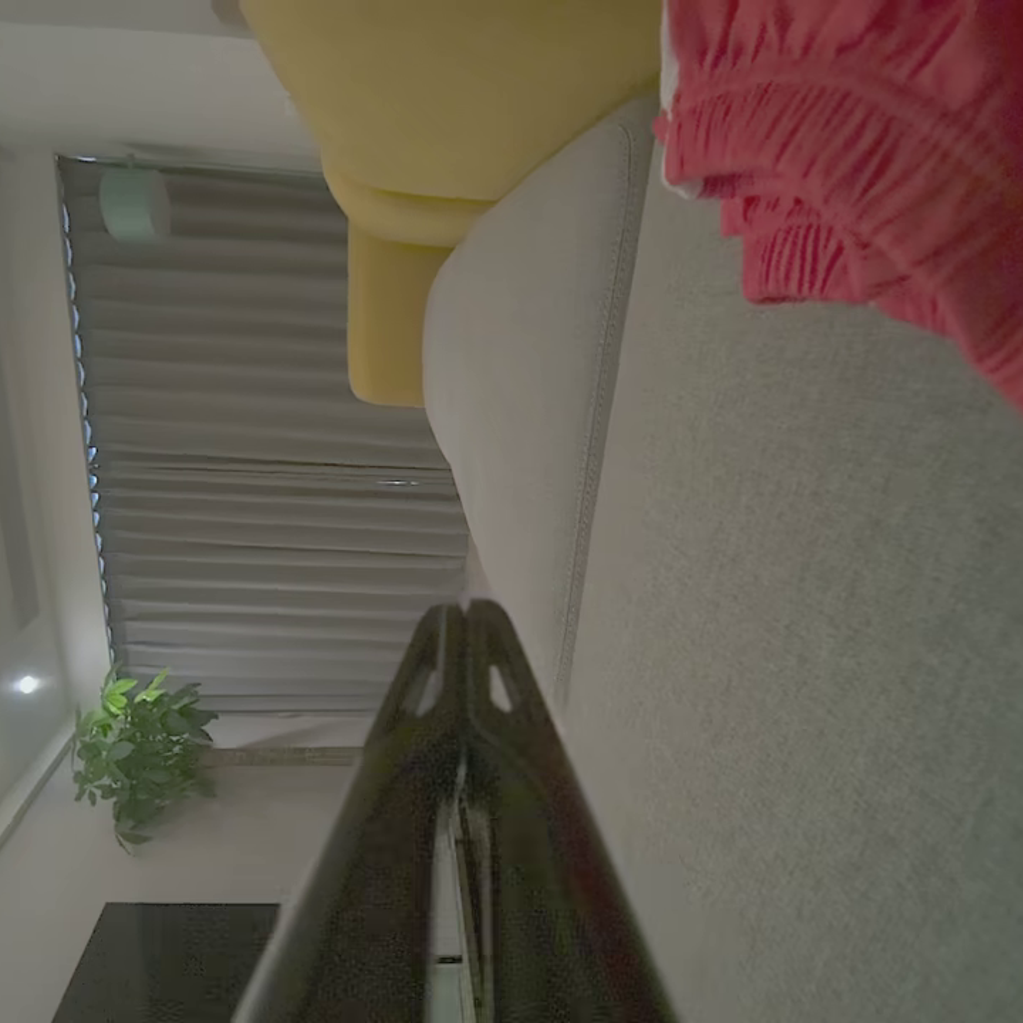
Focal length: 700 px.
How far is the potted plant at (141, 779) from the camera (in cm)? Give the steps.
True size: about 77.7 cm
Endpoints: (138, 845), (147, 682)
Size in pixels = sqrt((147 - 138)^2 + (845 - 682)^2) = 163 px
Distance from the camera = focal length * true size / size in pixels = 700 * 77.7 / 163 = 333.7 cm
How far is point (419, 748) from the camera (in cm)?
7.6
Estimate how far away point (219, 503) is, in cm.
377.3
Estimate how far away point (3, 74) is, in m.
1.83
